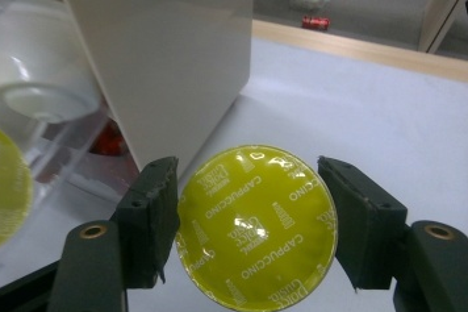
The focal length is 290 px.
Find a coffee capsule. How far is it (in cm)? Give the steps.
Location: (257, 228)
Opposite edges: (179, 229), (337, 229)
Size in the image = 337 − 179 = 158 px
Actual size ≈ 4.6 cm
Depth = focal length × actual size ÷ size in the image = 290 × 4.6 ÷ 158 = 8.4 cm
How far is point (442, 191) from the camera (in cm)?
21.6
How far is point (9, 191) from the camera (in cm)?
10.5
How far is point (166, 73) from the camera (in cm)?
15.1
